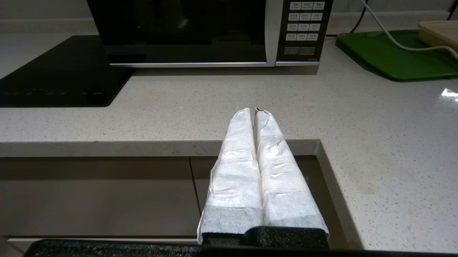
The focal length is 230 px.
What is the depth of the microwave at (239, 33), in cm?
49.0
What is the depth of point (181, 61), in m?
0.528
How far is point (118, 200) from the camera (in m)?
0.534
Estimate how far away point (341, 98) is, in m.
0.471
